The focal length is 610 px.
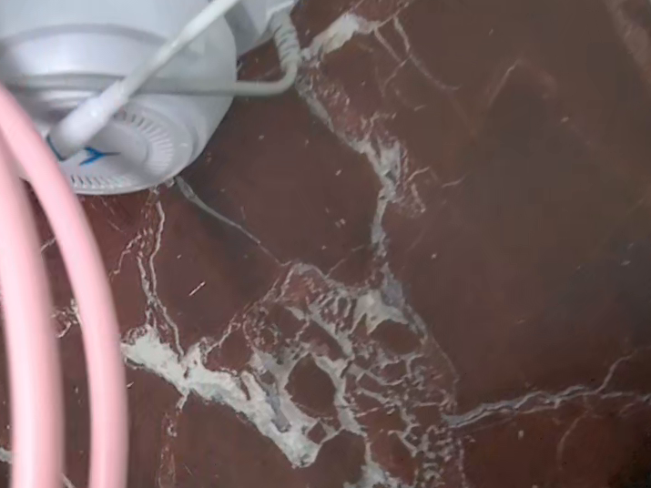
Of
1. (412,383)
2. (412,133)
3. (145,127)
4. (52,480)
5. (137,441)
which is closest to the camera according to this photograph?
(52,480)

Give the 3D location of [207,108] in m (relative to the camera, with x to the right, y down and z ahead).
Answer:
(-0.039, -0.041, 0.209)

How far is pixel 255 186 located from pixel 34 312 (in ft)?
0.735

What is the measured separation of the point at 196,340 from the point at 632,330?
0.212m

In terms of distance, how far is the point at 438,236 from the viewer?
32.5 centimetres

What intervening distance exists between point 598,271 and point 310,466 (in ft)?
0.553

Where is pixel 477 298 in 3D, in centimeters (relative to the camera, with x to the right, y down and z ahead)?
(6.4, 2.6, 32.6)

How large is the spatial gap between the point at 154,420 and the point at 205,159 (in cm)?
11.1

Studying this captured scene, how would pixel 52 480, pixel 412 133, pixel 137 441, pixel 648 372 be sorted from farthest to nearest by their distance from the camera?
pixel 648 372, pixel 412 133, pixel 137 441, pixel 52 480

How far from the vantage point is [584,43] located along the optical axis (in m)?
0.381

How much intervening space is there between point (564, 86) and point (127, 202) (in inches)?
8.79

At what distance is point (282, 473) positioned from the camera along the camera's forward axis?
268mm

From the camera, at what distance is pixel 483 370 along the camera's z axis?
320 mm

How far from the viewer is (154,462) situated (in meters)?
0.245

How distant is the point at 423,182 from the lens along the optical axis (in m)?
0.327

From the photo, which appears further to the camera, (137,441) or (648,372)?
(648,372)

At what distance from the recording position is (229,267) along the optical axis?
0.910 feet

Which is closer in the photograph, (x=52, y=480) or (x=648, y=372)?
(x=52, y=480)

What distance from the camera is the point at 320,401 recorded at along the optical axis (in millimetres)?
282

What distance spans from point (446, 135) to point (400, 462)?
0.478 feet

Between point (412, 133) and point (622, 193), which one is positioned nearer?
point (412, 133)

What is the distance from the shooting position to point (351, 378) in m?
0.291

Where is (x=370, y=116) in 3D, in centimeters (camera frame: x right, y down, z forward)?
(1.6, -5.4, 32.3)
